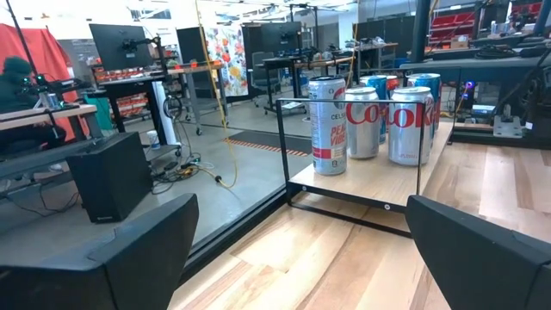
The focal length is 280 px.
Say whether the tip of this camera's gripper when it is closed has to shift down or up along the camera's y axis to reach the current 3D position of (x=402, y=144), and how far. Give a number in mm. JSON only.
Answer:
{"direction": "up", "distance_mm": 41}

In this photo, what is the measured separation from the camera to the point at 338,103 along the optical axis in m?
0.42

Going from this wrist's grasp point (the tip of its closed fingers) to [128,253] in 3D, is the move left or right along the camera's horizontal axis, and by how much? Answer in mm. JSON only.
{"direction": "left", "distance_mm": 45}

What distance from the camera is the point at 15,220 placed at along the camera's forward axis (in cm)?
216.0

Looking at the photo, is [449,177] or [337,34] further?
[337,34]

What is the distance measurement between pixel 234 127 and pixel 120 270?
3880 mm

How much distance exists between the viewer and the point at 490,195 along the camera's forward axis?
0.43m

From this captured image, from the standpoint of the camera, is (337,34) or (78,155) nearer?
(78,155)

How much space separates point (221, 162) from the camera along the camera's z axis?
2.75m

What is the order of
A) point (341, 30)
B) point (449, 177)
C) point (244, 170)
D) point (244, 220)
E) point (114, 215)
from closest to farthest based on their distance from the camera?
point (244, 220) → point (449, 177) → point (114, 215) → point (244, 170) → point (341, 30)

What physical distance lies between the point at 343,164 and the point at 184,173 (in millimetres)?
2293

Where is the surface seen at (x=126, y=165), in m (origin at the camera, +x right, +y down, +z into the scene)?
(-1.110, 0.057, 2.039)

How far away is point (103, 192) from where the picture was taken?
1828 millimetres

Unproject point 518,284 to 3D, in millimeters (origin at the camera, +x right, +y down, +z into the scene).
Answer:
(55, 29, 63)

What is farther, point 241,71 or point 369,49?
point 241,71

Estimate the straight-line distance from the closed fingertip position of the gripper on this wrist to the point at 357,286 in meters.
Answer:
0.23

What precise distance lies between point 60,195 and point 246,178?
169.8 centimetres

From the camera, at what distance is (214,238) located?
0.38 meters

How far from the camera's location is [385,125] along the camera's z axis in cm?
55.4

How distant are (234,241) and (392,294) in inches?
8.28

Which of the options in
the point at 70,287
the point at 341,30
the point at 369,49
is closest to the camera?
the point at 70,287

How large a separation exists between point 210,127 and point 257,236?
3.81 m

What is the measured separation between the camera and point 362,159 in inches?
19.80

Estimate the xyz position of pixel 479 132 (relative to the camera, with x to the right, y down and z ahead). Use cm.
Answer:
(48.2, -6.2, 65.9)

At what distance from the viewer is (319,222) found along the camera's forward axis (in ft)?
1.36

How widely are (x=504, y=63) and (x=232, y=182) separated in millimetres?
1865

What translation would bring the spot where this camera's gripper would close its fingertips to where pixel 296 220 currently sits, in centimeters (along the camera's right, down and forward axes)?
(1.9, 7.6, 32.1)
